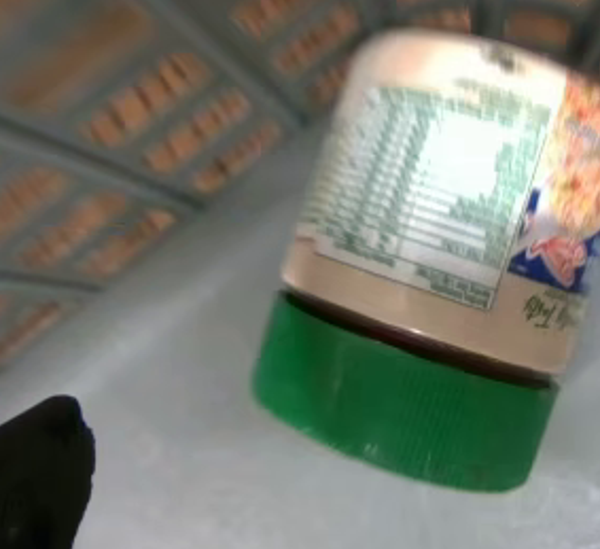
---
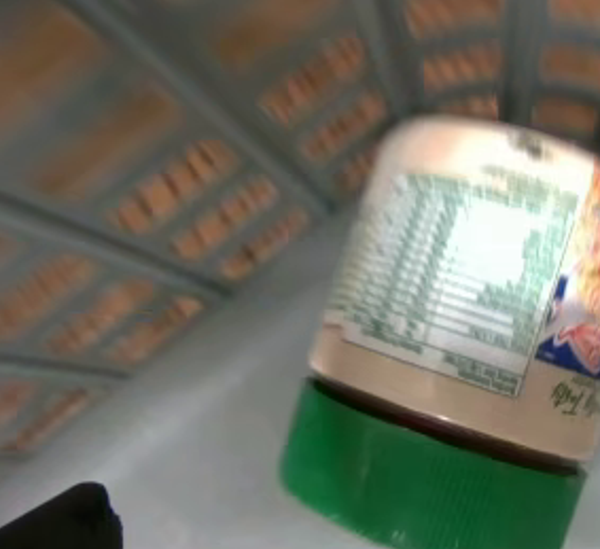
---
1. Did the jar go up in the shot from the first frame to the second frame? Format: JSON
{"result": "no"}
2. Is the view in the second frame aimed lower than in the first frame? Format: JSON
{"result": "no"}
